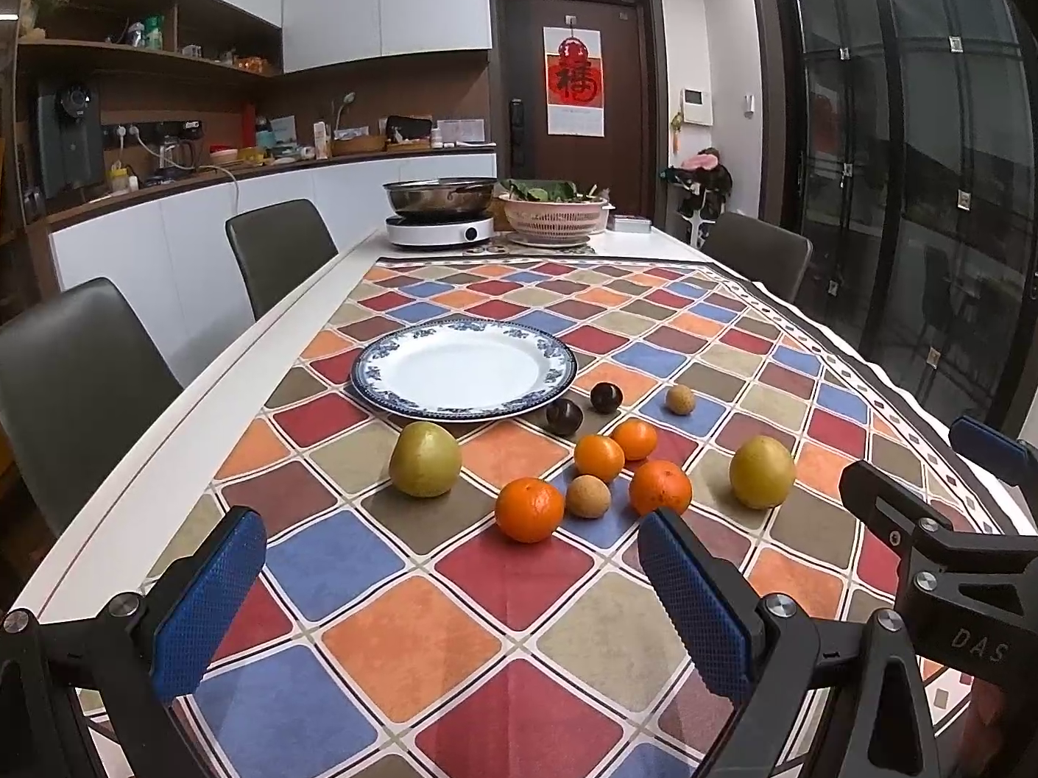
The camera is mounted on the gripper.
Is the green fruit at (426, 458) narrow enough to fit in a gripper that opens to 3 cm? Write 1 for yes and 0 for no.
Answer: 0
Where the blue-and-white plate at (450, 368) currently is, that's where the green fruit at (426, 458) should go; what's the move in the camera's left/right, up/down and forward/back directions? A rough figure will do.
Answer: right: 1 cm, up: 6 cm, forward: 18 cm
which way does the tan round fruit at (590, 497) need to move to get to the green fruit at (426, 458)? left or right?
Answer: left
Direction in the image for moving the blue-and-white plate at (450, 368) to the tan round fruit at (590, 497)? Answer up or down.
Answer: down
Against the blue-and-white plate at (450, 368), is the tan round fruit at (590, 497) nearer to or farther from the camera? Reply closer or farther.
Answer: closer
